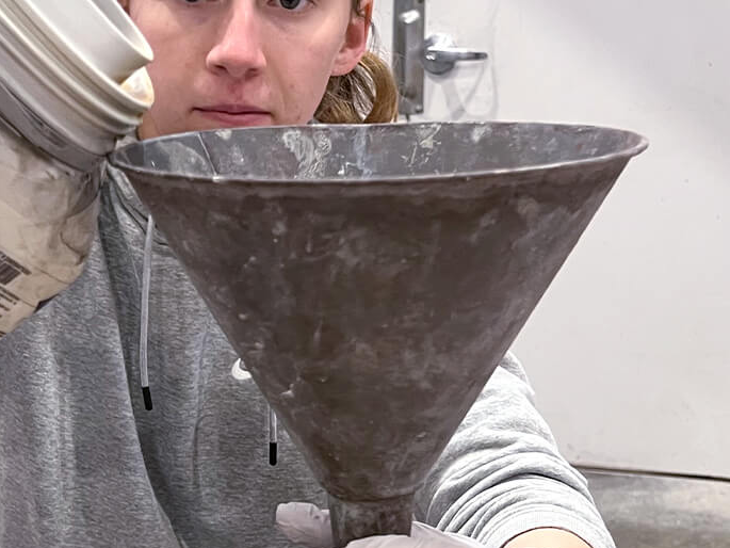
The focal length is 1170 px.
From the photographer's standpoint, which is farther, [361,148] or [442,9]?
[442,9]

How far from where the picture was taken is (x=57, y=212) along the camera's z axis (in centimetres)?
61

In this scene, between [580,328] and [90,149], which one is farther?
[580,328]

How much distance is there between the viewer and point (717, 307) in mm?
2821

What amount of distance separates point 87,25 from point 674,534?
7.55 feet

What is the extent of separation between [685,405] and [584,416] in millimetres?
224

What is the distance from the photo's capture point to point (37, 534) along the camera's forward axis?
0.98 metres

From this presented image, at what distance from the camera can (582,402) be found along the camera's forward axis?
9.60 ft

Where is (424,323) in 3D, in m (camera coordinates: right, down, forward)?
(0.03, 0.02, 0.61)

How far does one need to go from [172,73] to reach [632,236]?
1995mm

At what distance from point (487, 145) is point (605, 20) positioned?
2.07 meters

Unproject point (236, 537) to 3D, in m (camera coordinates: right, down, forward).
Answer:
(-0.12, 0.23, 1.05)

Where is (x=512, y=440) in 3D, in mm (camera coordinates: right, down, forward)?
(114, 133, 984)

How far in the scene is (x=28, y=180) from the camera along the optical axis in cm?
59

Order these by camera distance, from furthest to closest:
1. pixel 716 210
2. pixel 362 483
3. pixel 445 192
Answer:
pixel 716 210 > pixel 362 483 > pixel 445 192

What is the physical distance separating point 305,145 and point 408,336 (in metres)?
0.19

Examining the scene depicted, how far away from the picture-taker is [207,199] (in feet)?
1.90

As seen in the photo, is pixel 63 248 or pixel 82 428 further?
pixel 82 428

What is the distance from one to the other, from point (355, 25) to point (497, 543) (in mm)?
494

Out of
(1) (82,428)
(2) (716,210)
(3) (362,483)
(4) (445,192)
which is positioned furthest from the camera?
(2) (716,210)

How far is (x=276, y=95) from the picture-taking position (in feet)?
3.21

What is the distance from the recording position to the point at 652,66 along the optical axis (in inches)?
107

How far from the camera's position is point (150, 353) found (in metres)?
1.03
